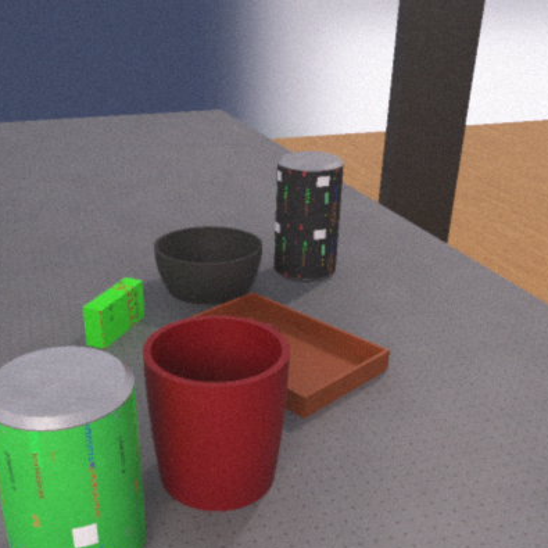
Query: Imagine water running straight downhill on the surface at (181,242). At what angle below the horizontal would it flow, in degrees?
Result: around 83 deg
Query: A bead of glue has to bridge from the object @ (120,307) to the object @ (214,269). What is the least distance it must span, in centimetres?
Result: around 3.7 cm
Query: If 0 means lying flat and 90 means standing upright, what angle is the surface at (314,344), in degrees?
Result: around 2 deg
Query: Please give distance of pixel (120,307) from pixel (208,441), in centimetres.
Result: around 24.7 cm
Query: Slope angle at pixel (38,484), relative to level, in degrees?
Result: around 90 deg
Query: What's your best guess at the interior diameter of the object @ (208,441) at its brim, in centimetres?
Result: around 7.7 cm
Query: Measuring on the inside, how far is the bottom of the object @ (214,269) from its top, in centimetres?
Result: around 4.0 cm
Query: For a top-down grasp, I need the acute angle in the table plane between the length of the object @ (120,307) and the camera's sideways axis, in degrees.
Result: around 70 deg
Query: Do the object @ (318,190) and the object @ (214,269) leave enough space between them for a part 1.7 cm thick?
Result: yes
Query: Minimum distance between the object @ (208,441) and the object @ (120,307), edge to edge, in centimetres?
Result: around 14.9 cm
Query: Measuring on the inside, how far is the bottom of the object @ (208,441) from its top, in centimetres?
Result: around 8.4 cm
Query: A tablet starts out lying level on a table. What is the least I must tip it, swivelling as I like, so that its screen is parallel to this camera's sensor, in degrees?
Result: around 67 deg
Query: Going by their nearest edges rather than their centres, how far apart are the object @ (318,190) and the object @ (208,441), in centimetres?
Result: around 23.7 cm
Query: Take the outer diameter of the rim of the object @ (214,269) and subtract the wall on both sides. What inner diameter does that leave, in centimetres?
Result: around 10.2 cm
